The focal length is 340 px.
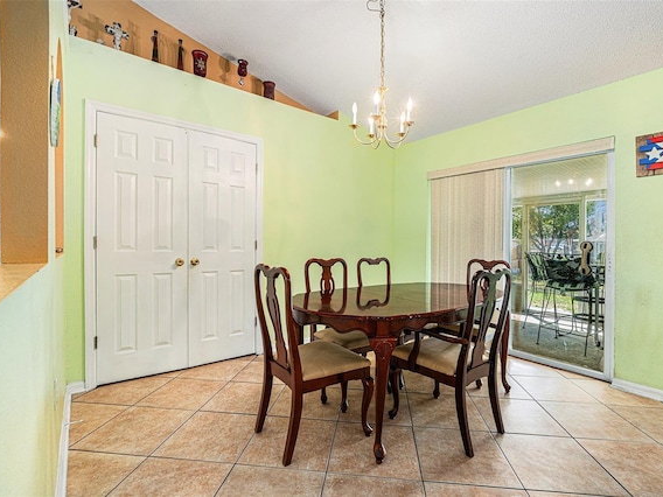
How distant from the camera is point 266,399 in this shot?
2.01 metres

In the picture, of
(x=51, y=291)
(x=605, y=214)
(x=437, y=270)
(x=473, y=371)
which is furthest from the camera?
(x=437, y=270)

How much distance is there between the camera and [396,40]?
2756mm

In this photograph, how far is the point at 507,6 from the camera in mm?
2248

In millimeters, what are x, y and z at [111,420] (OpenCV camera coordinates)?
(-1362, 1069, 2179)

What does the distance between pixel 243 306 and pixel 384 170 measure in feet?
8.16

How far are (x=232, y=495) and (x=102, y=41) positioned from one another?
332 cm

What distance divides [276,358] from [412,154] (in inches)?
128

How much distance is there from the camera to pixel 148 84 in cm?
283

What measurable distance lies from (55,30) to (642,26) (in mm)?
3335

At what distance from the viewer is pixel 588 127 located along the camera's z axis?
2778mm

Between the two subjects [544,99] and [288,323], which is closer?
[288,323]

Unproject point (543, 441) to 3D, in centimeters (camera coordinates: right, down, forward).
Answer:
(121, 110, 191)

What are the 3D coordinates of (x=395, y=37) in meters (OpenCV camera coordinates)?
(0.52, -1.69, 2.74)

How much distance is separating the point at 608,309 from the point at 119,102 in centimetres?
424

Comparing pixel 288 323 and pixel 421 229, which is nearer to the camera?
pixel 288 323

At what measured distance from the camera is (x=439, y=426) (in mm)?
2091

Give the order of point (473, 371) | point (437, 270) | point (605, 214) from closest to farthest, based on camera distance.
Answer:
point (473, 371), point (605, 214), point (437, 270)

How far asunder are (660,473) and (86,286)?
12.0ft

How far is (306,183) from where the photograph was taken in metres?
3.76

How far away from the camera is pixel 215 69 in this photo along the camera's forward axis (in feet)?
11.1

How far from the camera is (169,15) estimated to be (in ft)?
9.86

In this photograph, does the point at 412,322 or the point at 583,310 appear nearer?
the point at 412,322
